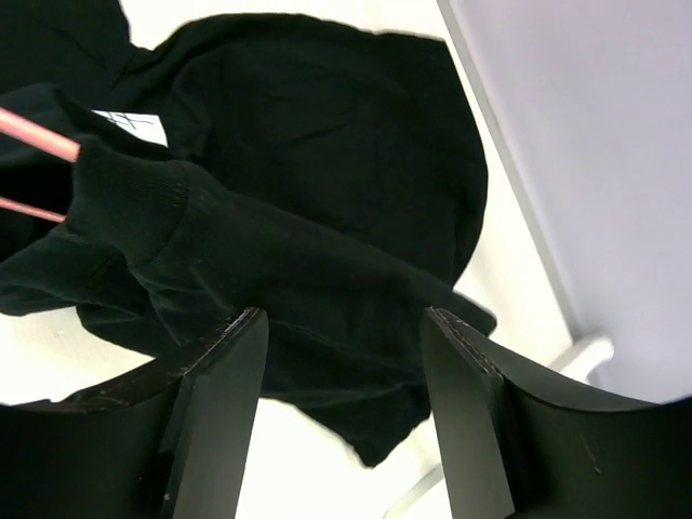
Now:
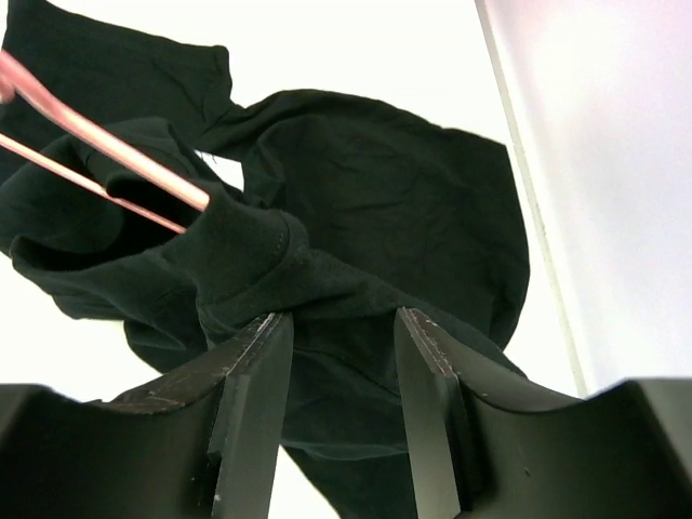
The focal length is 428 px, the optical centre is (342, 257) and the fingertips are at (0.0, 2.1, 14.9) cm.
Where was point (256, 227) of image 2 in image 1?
[144, 180]
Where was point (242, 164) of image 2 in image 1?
[160, 116]
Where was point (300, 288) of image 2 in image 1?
[216, 240]
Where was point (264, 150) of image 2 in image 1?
[182, 95]
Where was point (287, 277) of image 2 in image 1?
[197, 230]
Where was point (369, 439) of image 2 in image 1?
[334, 383]
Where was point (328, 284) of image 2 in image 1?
[246, 234]
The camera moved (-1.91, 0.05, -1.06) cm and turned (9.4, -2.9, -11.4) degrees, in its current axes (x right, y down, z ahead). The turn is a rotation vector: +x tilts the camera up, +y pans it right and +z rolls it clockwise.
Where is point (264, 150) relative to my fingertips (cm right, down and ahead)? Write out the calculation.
In image 1: (182, 95)
Lens distortion: small
With the camera's turn undone = (182, 95) rotated by (-9.4, 2.9, 11.4) degrees = (239, 149)
Disparity in x = 239 − 264 = -25 px
Pixels from centre = 239 − 342 = -103 px
Depth = (focal length × move right − pixels from centre × move ahead) / disparity = (428 × (-1.91) − (-103) × (-1.06)) / (-25) = (-817.48 − 109.18) / (-25) = -926.66 / (-25) = 37.1 cm
Right of the camera = (x − centre x) × depth / focal length = (264 − 342) × 37.1 / 428 = -6.8 cm
Down from the camera = (y − centre y) × depth / focal length = (150 − 257) × 37.1 / 428 = -9.3 cm
Offset = (right, down, depth) − fingertips = (-6.8, -9.3, 37.1) − (0.0, 2.1, 14.9) = (-6.8, -11.4, 22.2) cm
If I closed now, would that point be between the fingertips? no
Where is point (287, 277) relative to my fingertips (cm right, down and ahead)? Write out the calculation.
In image 1: (197, 230)
Lens distortion: small
With the camera's turn undone = (197, 230) rotated by (-9.4, 2.9, 11.4) degrees = (222, 274)
Disparity in x = 222 − 287 = -65 px
Pixels from centre = 222 − 342 = -120 px
Depth = (focal length × move right − pixels from centre × move ahead) / disparity = (428 × (-1.91) − (-120) × (-1.06)) / (-65) = (-817.48 − 127.2) / (-65) = -944.68 / (-65) = 14.5 cm
Right of the camera = (x − centre x) × depth / focal length = (287 − 342) × 14.5 / 428 = -1.9 cm
Down from the camera = (y − centre y) × depth / focal length = (277 − 257) × 14.5 / 428 = 0.7 cm
Offset = (right, down, depth) − fingertips = (-1.9, 0.7, 14.5) − (0.0, 2.1, 14.9) = (-1.9, -1.4, -0.4) cm
If I closed now, would that point be between the fingertips? maybe
